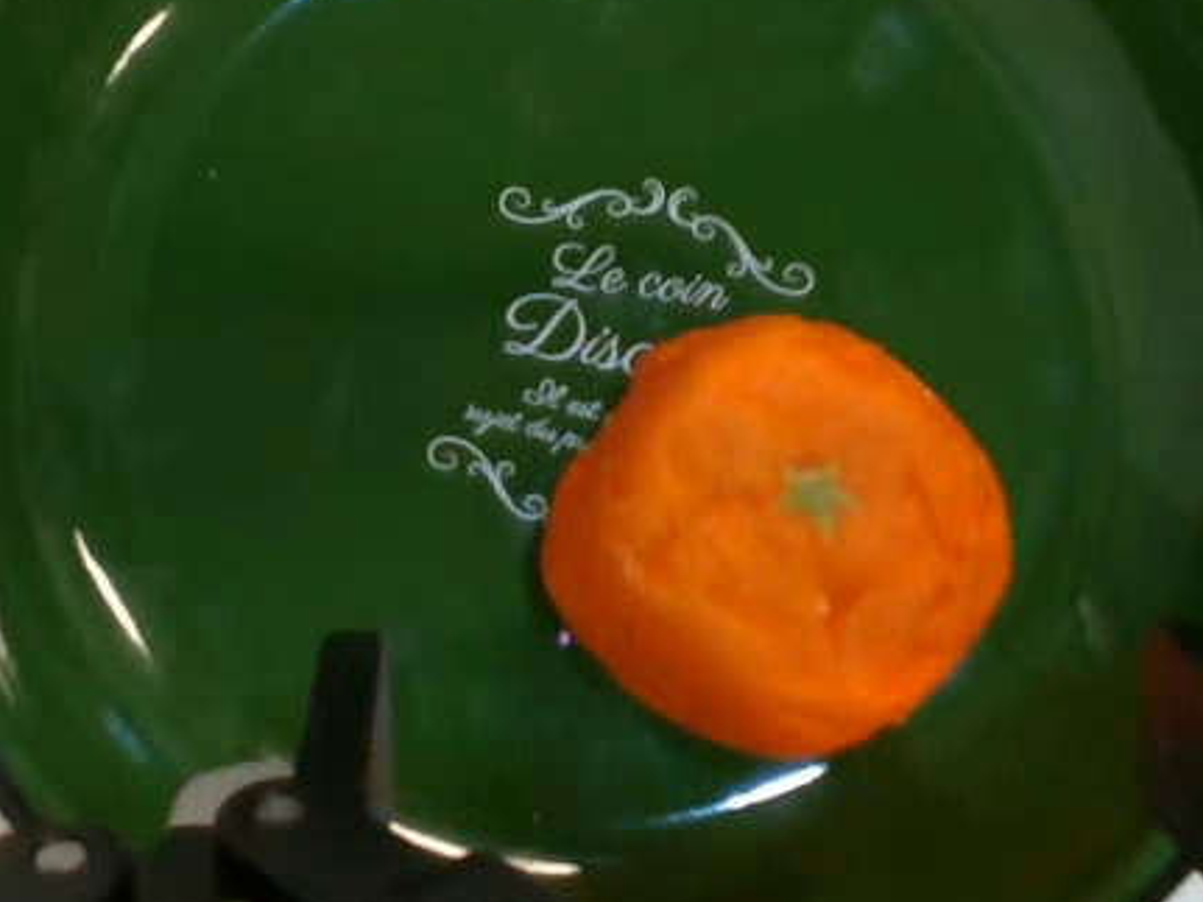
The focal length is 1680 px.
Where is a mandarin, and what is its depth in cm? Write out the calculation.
Location: (782, 534)
Endpoints: (607, 421), (961, 661)
Size in pixels = sqrt((961 - 607)**2 + (661 - 421)**2) = 428 px
Actual size ~ 5.9 cm
Depth = focal length * actual size / size in pixels = 1680 * 5.9 / 428 = 23.2 cm
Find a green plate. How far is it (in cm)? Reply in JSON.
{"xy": [193, 272], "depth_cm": 28.0}
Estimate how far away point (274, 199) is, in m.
0.283
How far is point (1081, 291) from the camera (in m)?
0.279
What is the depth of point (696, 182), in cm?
28.5
